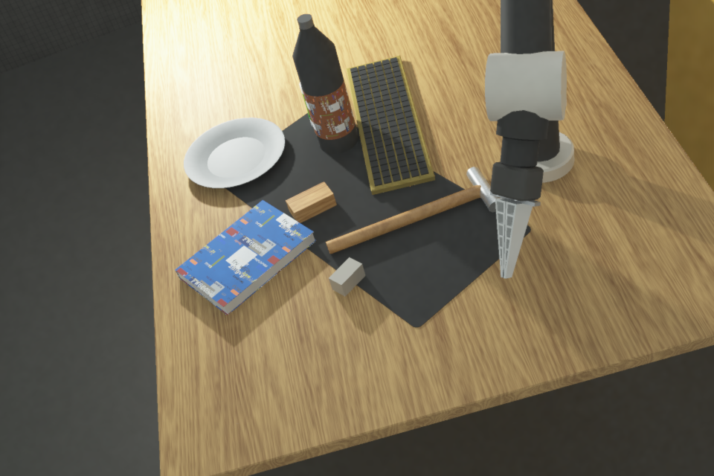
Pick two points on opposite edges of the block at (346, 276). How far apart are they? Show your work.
Real size ≈ 6.8 cm
Edge pixels: (334, 289), (360, 263)
Size in the image = √((360 - 334)² + (289 - 263)²) = 37 px
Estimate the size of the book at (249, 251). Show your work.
Real size ≈ 23.4 cm
Edge pixels: (199, 293), (290, 218)
Size in the image = √((290 - 199)² + (293 - 218)²) = 118 px
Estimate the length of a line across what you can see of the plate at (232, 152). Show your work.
Real size ≈ 22.6 cm
Edge pixels: (185, 170), (283, 134)
Size in the image = √((283 - 185)² + (170 - 134)²) = 104 px
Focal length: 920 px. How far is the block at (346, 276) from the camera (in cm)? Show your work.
Distance = focal length × real size / size in the image = 920 × 6.8 / 37 = 169.1 cm
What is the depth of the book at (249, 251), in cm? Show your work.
Distance = focal length × real size / size in the image = 920 × 23.4 / 118 = 182.4 cm
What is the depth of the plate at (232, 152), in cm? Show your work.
Distance = focal length × real size / size in the image = 920 × 22.6 / 104 = 199.9 cm
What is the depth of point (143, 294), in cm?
303.4
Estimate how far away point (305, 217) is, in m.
1.84
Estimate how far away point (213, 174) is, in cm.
199.5
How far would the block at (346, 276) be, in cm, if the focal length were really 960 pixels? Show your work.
Distance = focal length × real size / size in the image = 960 × 6.8 / 37 = 176.4 cm
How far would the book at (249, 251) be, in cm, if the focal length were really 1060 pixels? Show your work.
Distance = focal length × real size / size in the image = 1060 × 23.4 / 118 = 210.2 cm
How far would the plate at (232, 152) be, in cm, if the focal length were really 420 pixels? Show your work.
Distance = focal length × real size / size in the image = 420 × 22.6 / 104 = 91.3 cm
